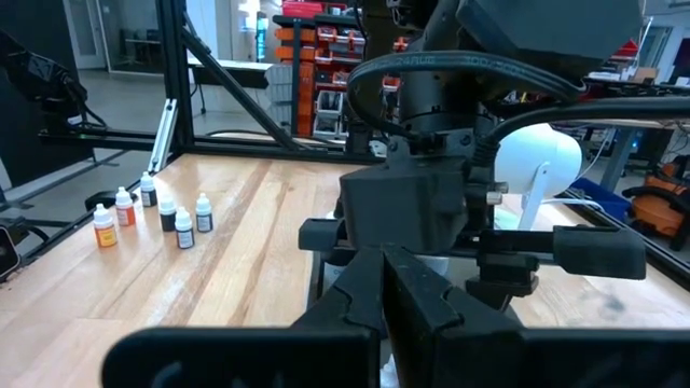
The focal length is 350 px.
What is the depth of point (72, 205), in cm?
220.8
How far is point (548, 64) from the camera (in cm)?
13.0
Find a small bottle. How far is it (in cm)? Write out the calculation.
Position in the image: (205, 217)
Edge pixels: (201, 193), (206, 231)
Size in pixels = √((206 - 201)² + (231 - 193)²) = 38 px
Actual size ≈ 4.9 cm
Distance from the camera = focal length · actual size / size in pixels = 350 · 4.9 / 38 = 45.1 cm
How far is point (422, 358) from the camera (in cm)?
6.7
